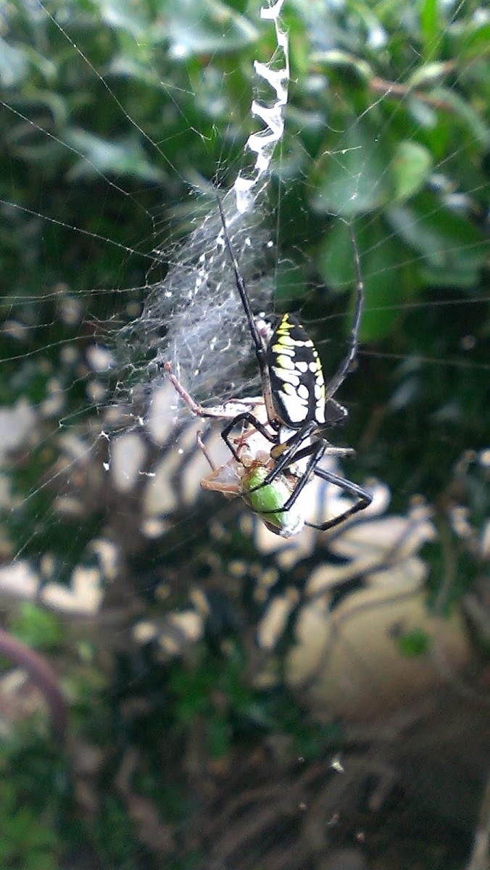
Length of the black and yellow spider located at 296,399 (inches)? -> I'd put the black and yellow spider located at 296,399 at 2.4 in.
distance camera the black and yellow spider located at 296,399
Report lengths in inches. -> I'd say 6.0 in.
